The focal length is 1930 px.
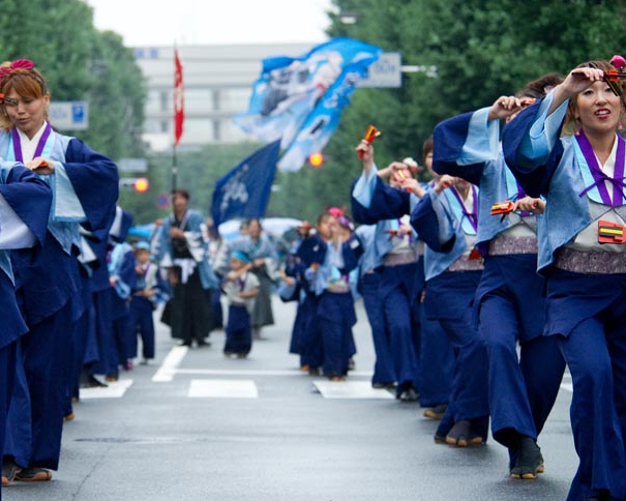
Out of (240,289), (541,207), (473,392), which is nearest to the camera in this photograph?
(541,207)

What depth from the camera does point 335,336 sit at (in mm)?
18363

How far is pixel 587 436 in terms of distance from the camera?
290 inches

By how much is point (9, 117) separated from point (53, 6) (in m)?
55.8

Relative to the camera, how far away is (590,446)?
7351 millimetres

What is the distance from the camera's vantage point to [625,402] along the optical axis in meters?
7.56

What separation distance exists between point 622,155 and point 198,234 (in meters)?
18.4

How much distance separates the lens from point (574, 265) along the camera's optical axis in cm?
770

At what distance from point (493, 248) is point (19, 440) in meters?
2.56

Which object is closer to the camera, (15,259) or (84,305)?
(15,259)

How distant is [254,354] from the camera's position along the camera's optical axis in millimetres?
24950

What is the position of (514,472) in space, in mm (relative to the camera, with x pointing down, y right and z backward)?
(1089, 990, -9547)

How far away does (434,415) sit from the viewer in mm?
13477

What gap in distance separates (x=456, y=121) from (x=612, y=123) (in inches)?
51.0

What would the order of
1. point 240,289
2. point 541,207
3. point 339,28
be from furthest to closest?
1. point 339,28
2. point 240,289
3. point 541,207

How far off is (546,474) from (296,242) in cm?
1238

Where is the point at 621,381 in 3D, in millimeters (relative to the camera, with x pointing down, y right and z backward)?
(512, 1207, -7615)

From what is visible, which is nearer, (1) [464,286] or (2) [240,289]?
(1) [464,286]

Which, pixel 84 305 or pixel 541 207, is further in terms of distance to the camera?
pixel 84 305

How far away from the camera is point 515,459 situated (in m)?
9.58

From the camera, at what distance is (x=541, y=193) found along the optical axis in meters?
7.79

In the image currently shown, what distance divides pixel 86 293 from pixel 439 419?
2.71 m

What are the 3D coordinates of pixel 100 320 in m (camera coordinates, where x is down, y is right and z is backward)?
(0.64, -1.94, -17.67)
